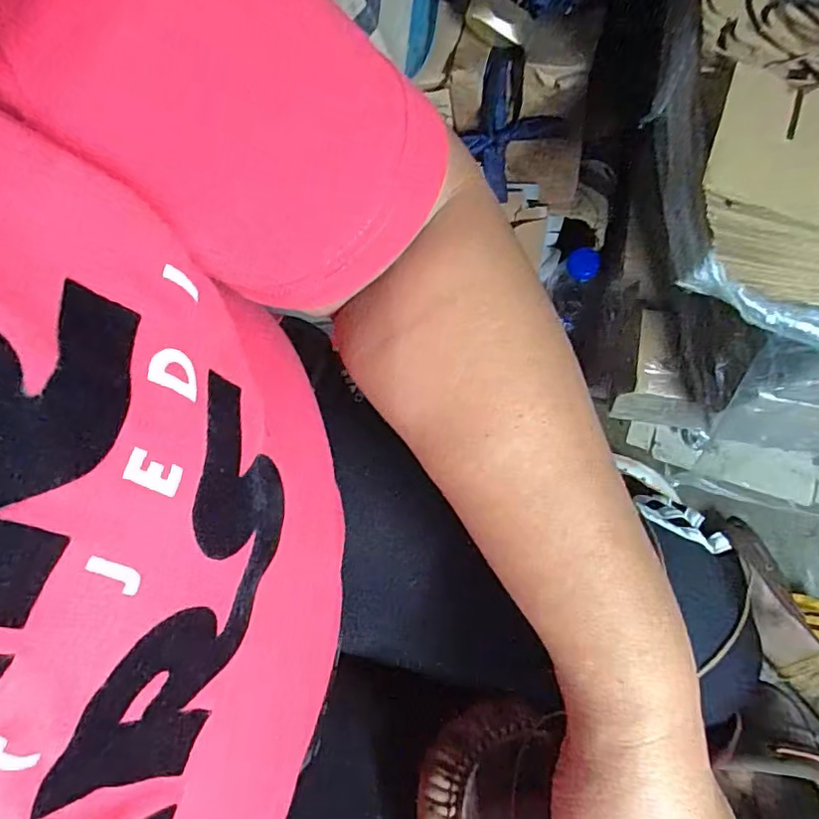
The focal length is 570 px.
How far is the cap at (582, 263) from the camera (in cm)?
57.9
